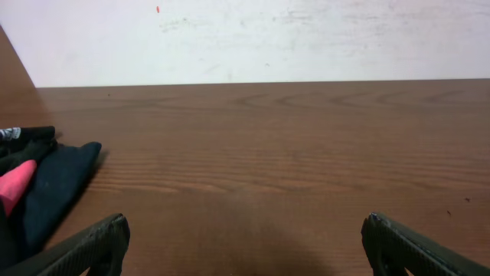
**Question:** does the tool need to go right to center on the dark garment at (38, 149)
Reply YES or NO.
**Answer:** NO

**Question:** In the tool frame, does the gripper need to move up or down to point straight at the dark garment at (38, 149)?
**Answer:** Down

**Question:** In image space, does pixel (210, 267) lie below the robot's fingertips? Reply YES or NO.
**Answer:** YES

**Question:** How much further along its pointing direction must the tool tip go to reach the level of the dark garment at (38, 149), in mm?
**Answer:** Roughly 226 mm

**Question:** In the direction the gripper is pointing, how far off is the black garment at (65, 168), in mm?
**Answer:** Roughly 199 mm

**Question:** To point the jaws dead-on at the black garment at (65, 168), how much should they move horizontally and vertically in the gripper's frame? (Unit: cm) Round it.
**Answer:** Left: 24 cm, down: 10 cm

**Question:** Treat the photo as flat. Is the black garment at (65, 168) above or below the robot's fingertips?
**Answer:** Above

